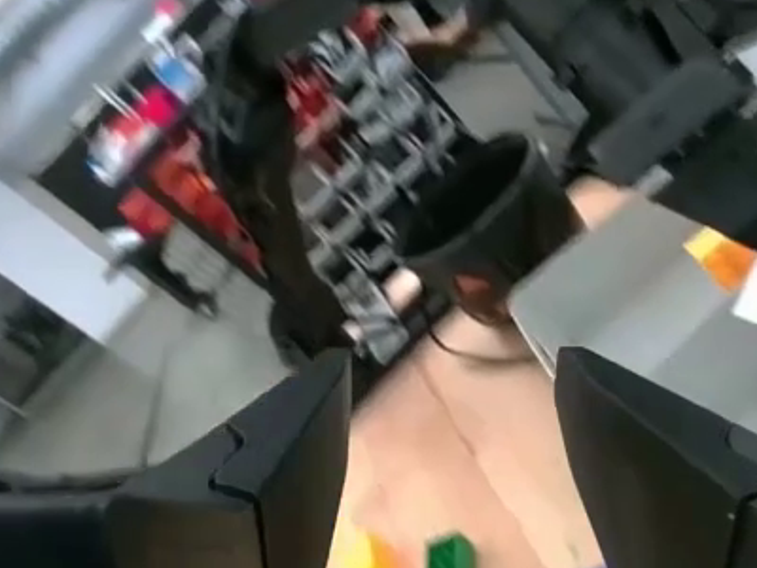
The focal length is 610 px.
- What is the current distance between the fingertips and the green block?
- About 408 mm
